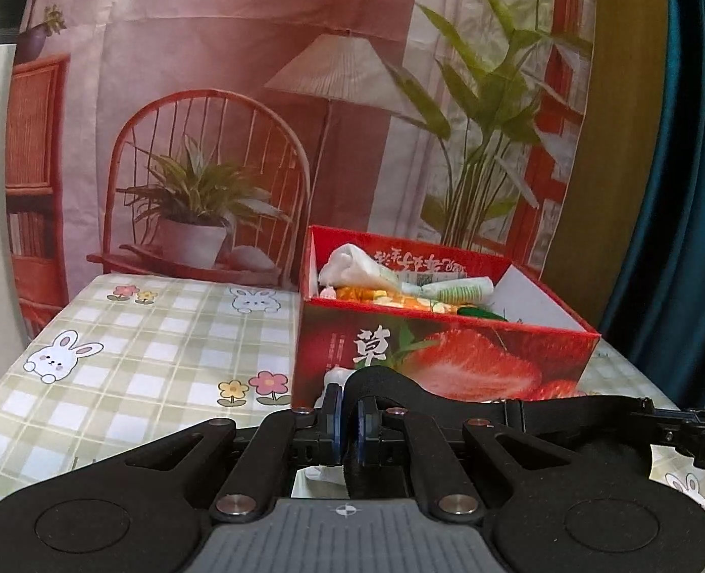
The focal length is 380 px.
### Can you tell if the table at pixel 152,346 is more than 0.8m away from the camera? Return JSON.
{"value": false}

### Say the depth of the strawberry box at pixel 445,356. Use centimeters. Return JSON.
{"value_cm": 32.9}

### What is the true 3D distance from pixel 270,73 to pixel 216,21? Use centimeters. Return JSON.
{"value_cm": 15.8}

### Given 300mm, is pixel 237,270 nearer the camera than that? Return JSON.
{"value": false}

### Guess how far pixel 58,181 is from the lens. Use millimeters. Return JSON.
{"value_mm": 618}

